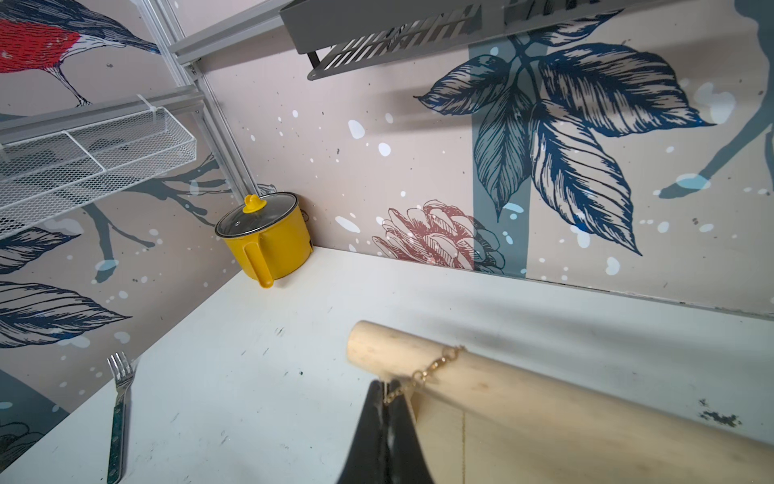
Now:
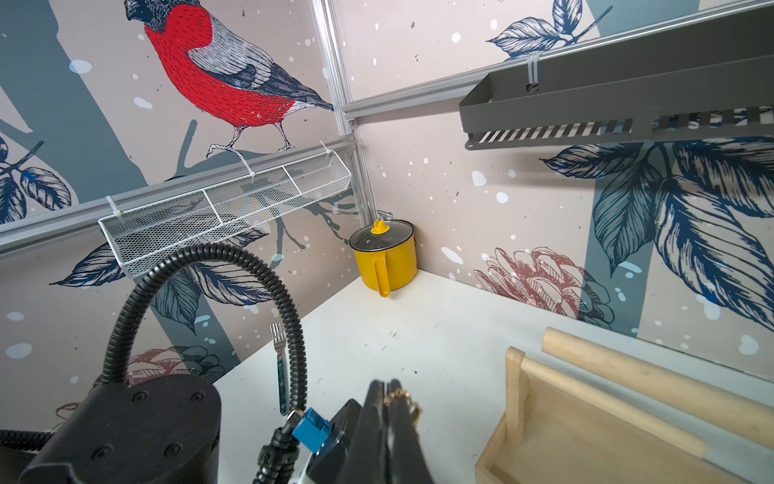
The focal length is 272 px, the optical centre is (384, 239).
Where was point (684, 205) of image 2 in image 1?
[553, 133]
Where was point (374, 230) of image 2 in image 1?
[246, 209]
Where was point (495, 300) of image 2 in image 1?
[395, 266]
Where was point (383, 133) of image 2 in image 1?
[237, 81]
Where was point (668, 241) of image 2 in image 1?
[543, 174]
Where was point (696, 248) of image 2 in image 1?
[567, 178]
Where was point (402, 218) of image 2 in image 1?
[286, 190]
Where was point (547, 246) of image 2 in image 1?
[436, 199]
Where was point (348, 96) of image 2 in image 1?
[177, 30]
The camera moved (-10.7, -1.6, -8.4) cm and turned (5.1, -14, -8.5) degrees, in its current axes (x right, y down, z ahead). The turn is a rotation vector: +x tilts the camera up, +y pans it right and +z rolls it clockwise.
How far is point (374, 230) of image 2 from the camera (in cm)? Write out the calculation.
Same point in image 1: (246, 209)
Lens distortion: small
With the camera's turn undone = (246, 209) rotated by (-5.1, 14, 8.5) degrees = (326, 221)
Parallax in x = 326 - 374 = -48 px
Pixels from centre = 326 - 384 = -58 px
Depth = (focal length · move right - pixels from centre · move ahead) / parallax = (272 · (-10.7) - (-58) · (-8.4)) / (-48) = (-2910.4 - 487.2) / (-48) = -3397.6 / (-48) = 70.8 cm
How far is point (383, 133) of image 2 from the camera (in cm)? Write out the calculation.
Same point in image 1: (237, 81)
Lens distortion: small, but non-square pixels can throw off triangulation
Depth ≈ 70.1 cm
